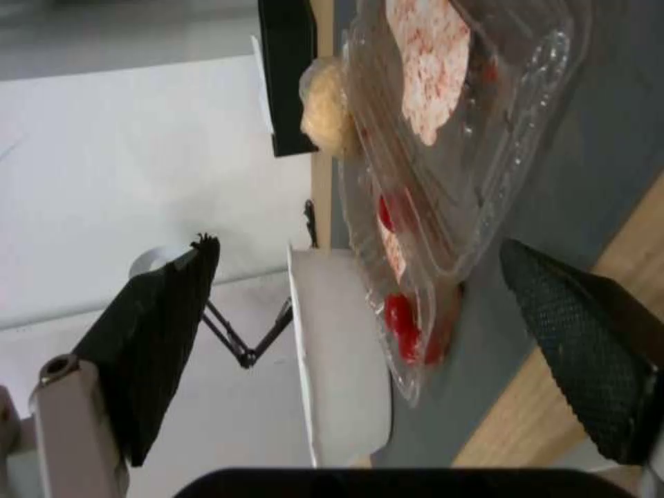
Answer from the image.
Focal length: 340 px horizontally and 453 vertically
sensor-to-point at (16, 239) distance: 848 mm
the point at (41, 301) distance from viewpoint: 981 mm
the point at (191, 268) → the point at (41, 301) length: 1195 mm
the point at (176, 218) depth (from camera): 918 mm
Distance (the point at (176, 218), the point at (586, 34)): 954 mm
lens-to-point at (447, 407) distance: 243 mm
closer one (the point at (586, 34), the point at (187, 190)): the point at (586, 34)
